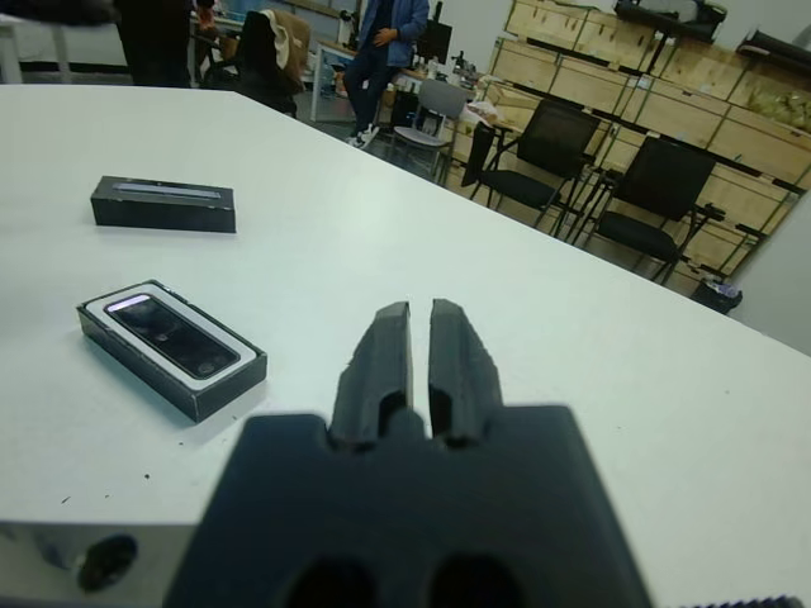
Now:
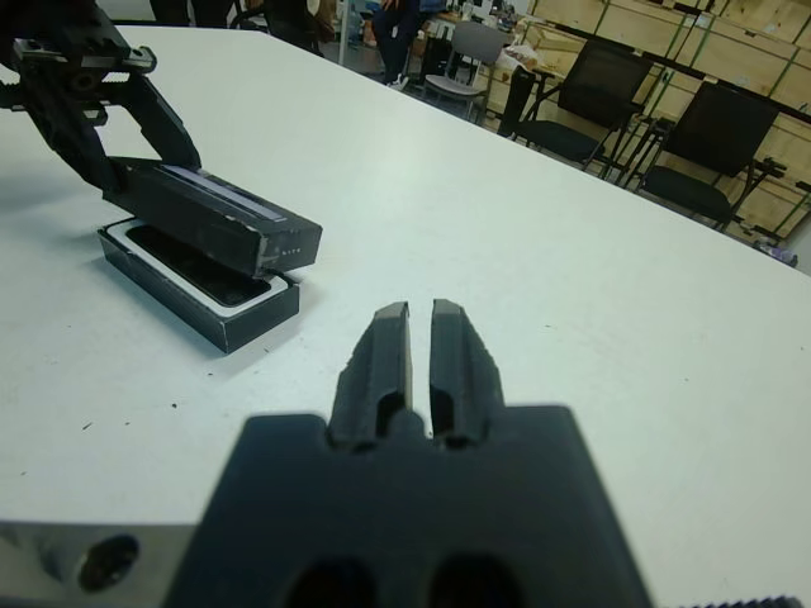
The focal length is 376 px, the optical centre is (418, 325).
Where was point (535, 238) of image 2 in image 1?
[487, 296]
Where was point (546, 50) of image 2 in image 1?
[505, 106]
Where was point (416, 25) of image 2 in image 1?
[385, 78]
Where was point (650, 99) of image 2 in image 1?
[600, 151]
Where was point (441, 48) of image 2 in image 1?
[409, 101]
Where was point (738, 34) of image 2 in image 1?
[676, 94]
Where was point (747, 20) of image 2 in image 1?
[684, 81]
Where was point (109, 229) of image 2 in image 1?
[88, 306]
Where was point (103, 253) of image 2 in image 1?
[81, 330]
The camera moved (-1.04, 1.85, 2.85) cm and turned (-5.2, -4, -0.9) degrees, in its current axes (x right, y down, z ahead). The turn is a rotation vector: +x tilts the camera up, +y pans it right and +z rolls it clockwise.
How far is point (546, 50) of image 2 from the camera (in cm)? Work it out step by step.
Match in image 1: (505, 106)
Lens distortion: small
With the camera's turn undone = (505, 106) rotated by (5.2, 4, 0.9) degrees = (543, 54)
Disparity in y = 54 − 50 = 4 px, too small to triangulate
Estimated depth ≈ 245.5 cm
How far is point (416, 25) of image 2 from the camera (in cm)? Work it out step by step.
Match in image 1: (385, 78)
Lens distortion: small
With the camera's turn undone = (385, 78) rotated by (5.2, 4, 0.9) degrees = (414, 27)
Disparity in x = 414 − 416 = -2 px, too small to triangulate
Estimated depth ≈ 291.2 cm
